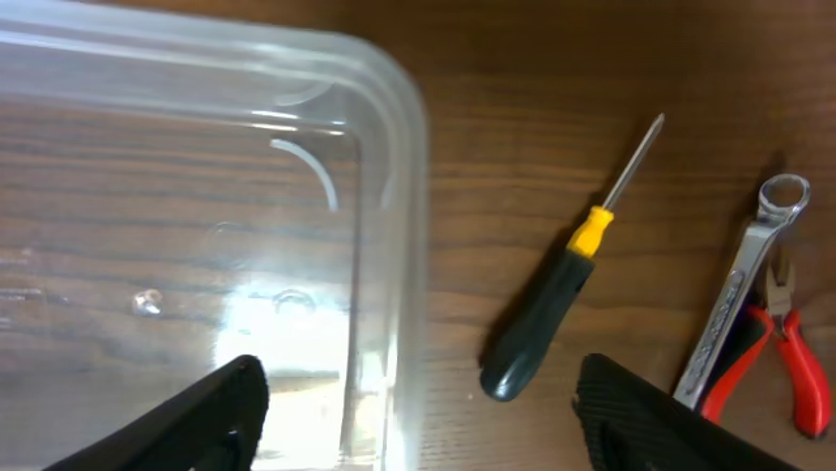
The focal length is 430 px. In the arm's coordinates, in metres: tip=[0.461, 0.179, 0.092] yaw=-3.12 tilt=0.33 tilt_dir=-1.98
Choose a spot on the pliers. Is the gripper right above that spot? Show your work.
Pliers: at (771, 319)
Where the gripper would land: (384, 283)
Error right in the image ≈ 0.193 m
Error up in the image ≈ -0.024 m
Image right, in the arm's axes = (cos(yaw), sin(yaw)) = (cos(-3.12), sin(-3.12)) = (-1.000, -0.022)
Image up, in the arm's axes = (-sin(yaw), cos(yaw)) = (0.022, -1.000)
Move = error right × image right + error up × image up = 0.193 × (-1.000, -0.022) + (-0.024) × (0.022, -1.000) = (-0.194, 0.020) m
Target = tip + move = (0.461, 0.179) + (-0.194, 0.020) = (0.267, 0.199) m
Length of the move = √((-0.194)² + 0.020²) = 0.195 m
Lined up (within 0.02 m)? 0.195 ≥ 0.02, so no
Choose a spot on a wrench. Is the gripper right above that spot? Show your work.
Wrench: at (776, 216)
Where the gripper would land: (384, 283)
Error right in the image ≈ 0.187 m
Error up in the image ≈ 0.029 m
Image right, in the arm's axes = (cos(yaw), sin(yaw)) = (cos(-3.12), sin(-3.12)) = (-1.000, -0.022)
Image up, in the arm's axes = (-sin(yaw), cos(yaw)) = (0.022, -1.000)
Move = error right × image right + error up × image up = 0.187 × (-1.000, -0.022) + 0.029 × (0.022, -1.000) = (-0.186, -0.033) m
Target = tip + move = (0.461, 0.179) + (-0.186, -0.033) = (0.275, 0.146) m
Length of the move = √((-0.186)² + (-0.033)²) = 0.189 m
Lined up (within 0.02 m)? 0.189 ≥ 0.02, so no
